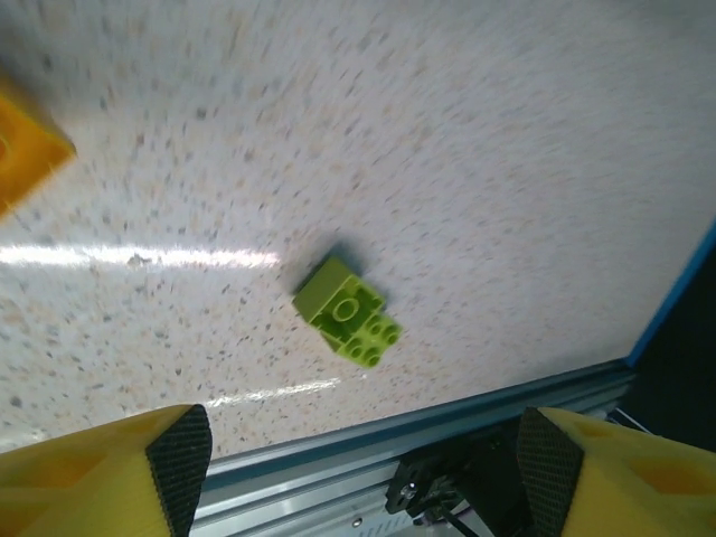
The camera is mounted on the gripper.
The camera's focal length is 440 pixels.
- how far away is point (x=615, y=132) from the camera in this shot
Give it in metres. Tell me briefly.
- The camera is separated from point (x=615, y=132) by 0.294 metres.
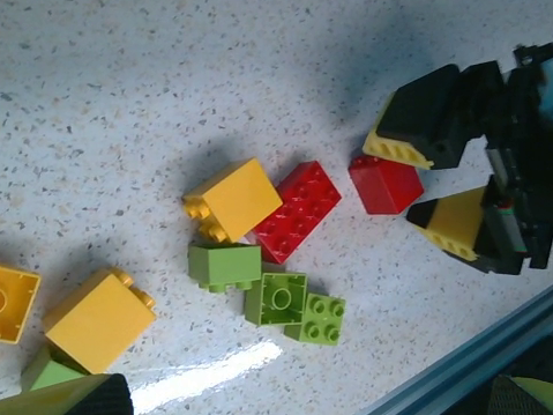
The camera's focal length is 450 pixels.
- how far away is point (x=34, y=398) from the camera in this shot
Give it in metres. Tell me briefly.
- The camera is separated from point (x=34, y=398) by 0.077 metres.
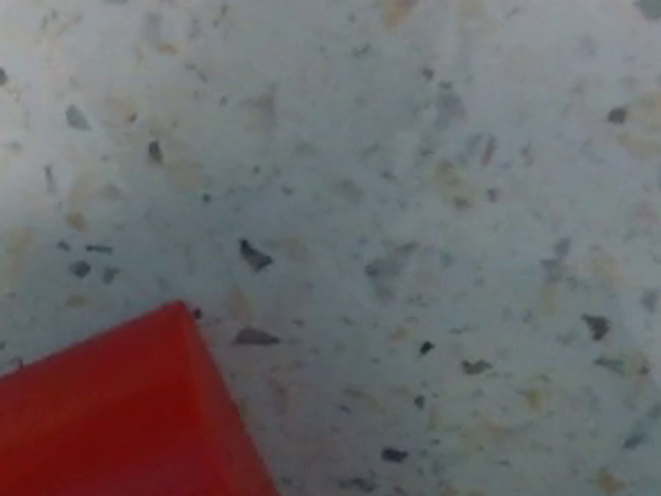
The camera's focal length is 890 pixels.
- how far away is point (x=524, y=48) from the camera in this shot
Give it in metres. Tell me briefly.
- The camera is separated from point (x=524, y=48) by 0.074 metres.
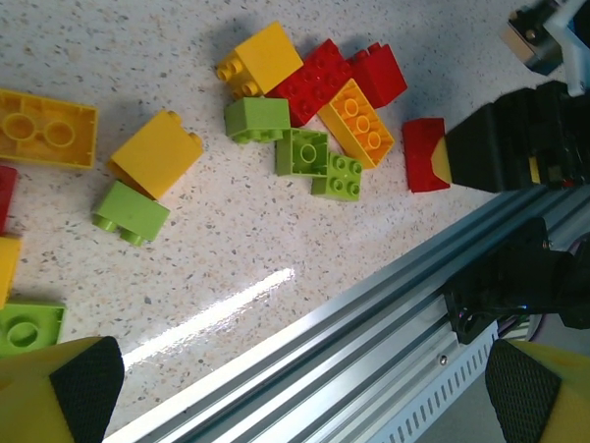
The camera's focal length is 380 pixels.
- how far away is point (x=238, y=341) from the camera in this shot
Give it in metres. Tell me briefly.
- The camera is separated from point (x=238, y=341) by 0.262 metres.
